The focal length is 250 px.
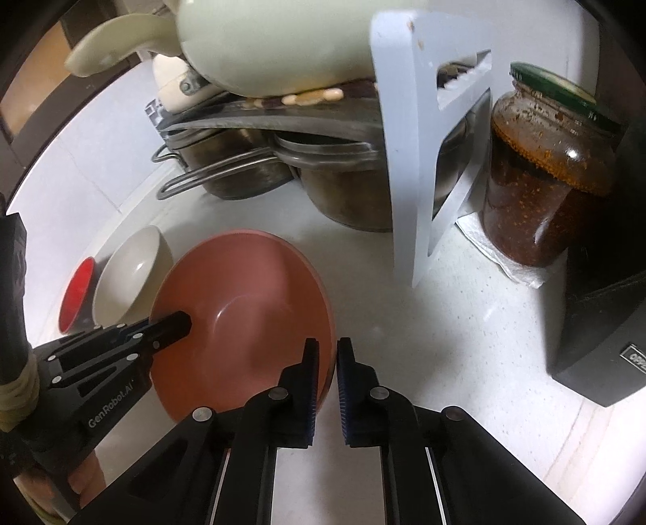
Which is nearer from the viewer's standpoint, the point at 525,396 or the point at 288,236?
the point at 525,396

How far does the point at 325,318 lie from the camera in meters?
0.12

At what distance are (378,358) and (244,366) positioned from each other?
87 millimetres

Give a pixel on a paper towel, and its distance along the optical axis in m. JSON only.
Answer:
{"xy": [505, 259], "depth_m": 0.150}

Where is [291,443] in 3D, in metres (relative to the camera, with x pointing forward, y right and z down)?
(0.064, -0.011, 0.051)

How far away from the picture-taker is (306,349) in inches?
4.17

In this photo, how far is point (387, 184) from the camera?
5.83 inches

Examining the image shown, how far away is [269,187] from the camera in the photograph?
26.1cm

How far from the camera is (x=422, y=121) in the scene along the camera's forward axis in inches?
2.46

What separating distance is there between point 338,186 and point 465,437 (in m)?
0.16

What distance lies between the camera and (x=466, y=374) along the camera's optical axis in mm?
126

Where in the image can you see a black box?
(602, 335)

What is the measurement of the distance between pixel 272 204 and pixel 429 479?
0.26 meters

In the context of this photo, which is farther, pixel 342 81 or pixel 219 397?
pixel 219 397

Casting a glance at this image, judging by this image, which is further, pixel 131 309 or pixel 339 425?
pixel 131 309

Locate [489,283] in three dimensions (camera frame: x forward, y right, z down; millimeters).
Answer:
(152, 117, 5)

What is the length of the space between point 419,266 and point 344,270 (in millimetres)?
64

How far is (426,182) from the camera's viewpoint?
0.09m

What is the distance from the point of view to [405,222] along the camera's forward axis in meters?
0.10
